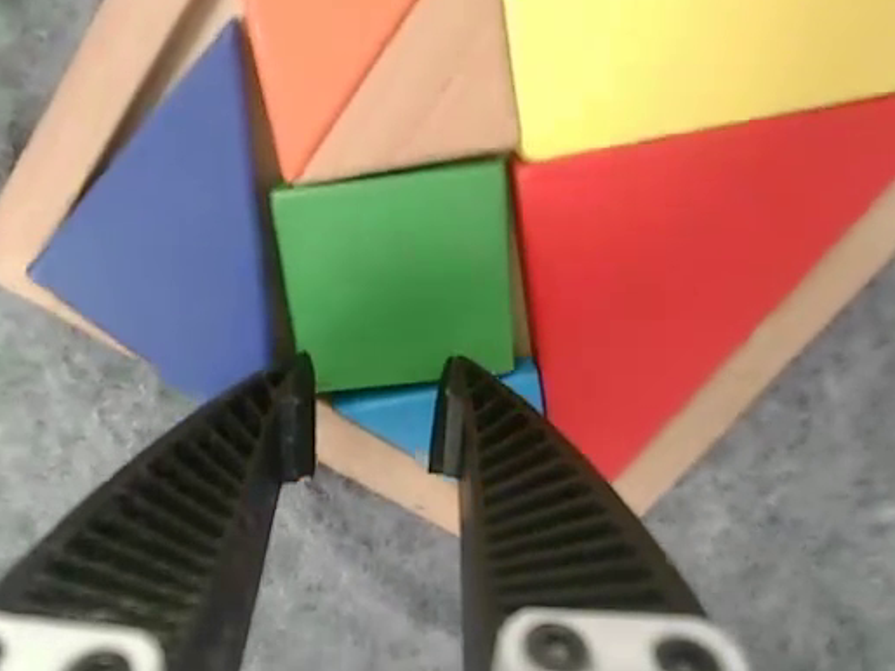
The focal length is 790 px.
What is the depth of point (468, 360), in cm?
12.5
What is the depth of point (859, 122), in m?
0.118
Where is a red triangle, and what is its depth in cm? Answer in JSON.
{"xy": [662, 245], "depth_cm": 12.4}
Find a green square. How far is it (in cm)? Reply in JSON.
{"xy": [397, 259], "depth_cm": 12.4}
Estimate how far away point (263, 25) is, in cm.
11.3
